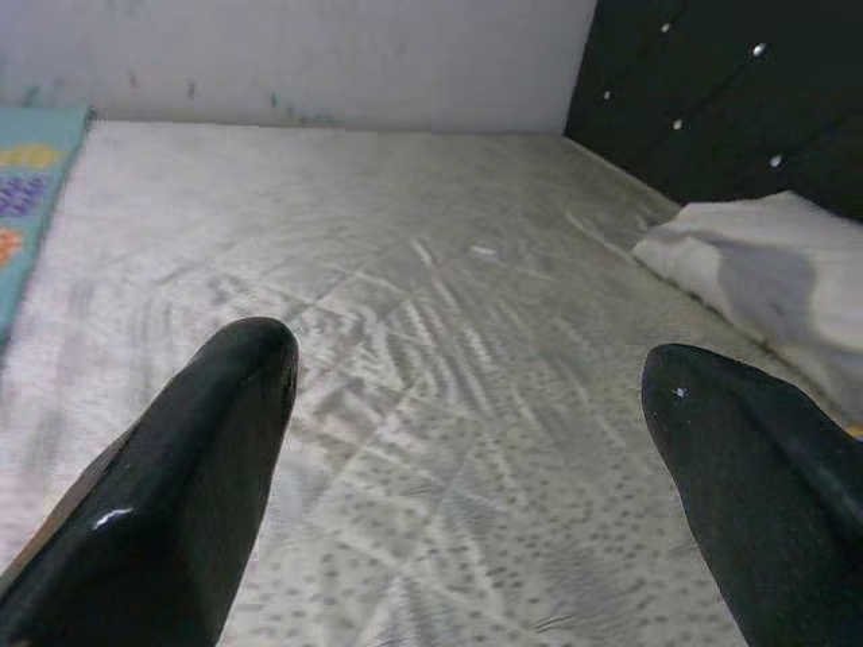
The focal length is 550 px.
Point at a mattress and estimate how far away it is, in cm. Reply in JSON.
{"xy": [475, 492], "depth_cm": 52.2}
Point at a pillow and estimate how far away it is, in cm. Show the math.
Position in the image: (774, 262)
Endpoints: (749, 334), (836, 217)
Apparent size = sqrt((836 - 749)^2 + (334 - 217)^2) = 146 px
True size: about 23.0 cm
Distance from the camera = focal length * true size / apparent size = 550 * 23.0 / 146 = 86.6 cm
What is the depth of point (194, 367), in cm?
8.0
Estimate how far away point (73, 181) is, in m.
0.932
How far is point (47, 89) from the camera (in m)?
1.157
